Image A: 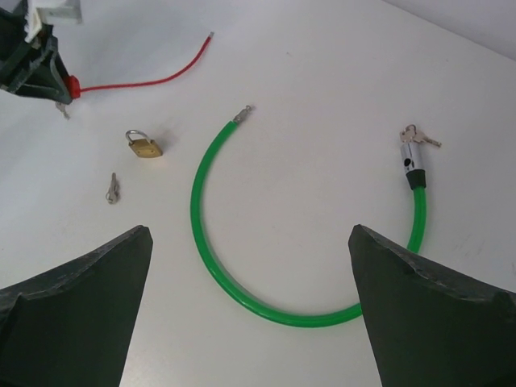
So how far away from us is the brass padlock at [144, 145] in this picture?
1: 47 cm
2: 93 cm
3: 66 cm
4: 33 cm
1
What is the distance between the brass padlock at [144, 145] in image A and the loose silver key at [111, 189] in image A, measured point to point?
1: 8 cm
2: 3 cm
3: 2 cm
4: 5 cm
1
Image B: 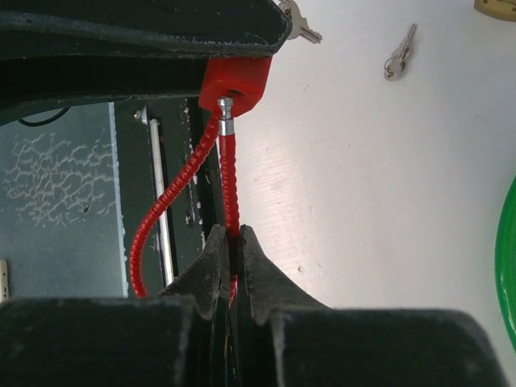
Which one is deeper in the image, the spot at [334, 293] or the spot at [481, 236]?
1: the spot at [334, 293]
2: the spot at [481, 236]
1
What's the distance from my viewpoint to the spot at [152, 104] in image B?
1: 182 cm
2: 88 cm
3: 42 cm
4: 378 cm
3
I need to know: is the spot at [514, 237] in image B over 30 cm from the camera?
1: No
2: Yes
1
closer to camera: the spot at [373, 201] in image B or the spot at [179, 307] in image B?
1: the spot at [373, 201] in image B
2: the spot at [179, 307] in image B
2
